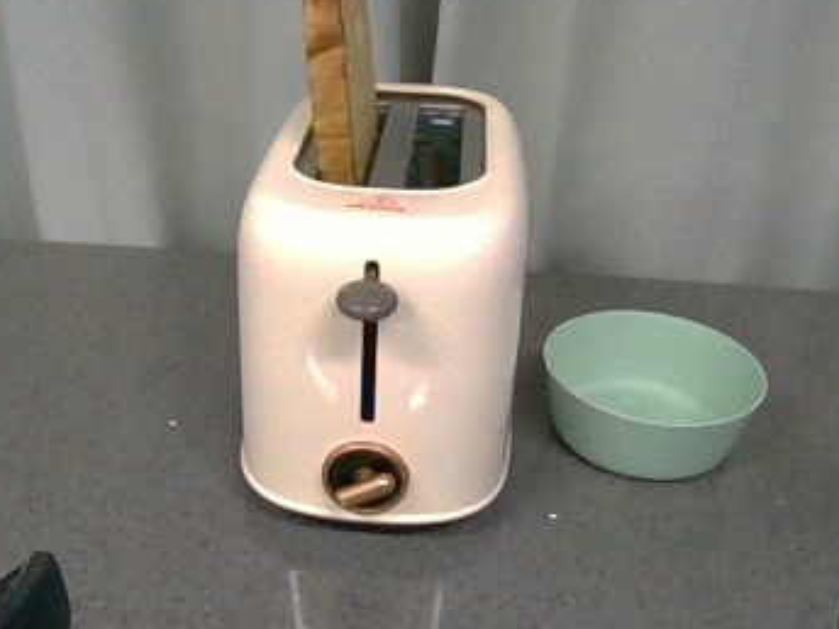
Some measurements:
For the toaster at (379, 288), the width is 121 millimeters.
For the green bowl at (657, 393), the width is 115 millimeters.
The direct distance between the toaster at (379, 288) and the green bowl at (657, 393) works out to 270 millimeters.
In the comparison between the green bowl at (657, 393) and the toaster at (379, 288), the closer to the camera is the toaster.
